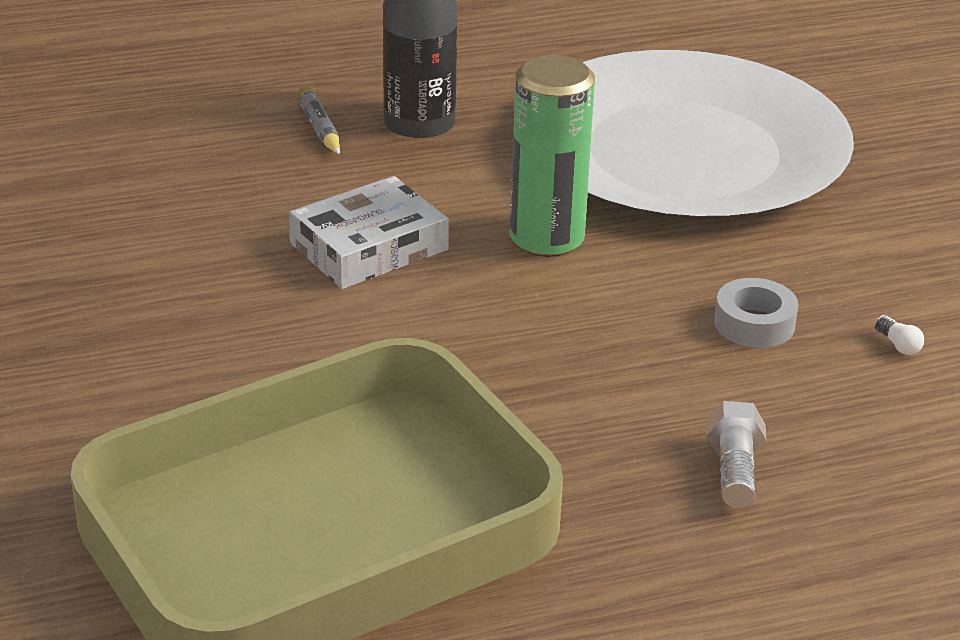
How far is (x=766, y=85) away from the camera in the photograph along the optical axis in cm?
148.3

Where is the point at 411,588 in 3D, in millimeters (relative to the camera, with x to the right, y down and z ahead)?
(-37, 145, 1006)

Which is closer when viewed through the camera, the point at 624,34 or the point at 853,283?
the point at 853,283

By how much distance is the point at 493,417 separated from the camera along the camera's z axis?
1106 mm

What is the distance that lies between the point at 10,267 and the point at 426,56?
344mm

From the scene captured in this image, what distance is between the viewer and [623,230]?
4.384 feet

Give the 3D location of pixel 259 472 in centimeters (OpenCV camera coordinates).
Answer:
(-13.0, 9.0, 110.6)

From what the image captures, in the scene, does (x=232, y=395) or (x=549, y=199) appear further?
(x=549, y=199)

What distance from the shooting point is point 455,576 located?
1.02 m

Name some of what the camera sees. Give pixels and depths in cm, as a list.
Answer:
- can (551, 154): 125.3 cm
- tray (317, 499): 108.8 cm

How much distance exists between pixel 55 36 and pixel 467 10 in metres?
0.35

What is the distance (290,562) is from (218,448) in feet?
0.35

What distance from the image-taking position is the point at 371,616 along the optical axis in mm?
1000

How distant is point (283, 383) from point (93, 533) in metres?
0.15

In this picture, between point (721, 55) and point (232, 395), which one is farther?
point (721, 55)

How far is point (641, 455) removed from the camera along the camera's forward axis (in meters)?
1.13

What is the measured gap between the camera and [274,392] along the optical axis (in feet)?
3.67

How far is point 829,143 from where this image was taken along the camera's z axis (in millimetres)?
1410
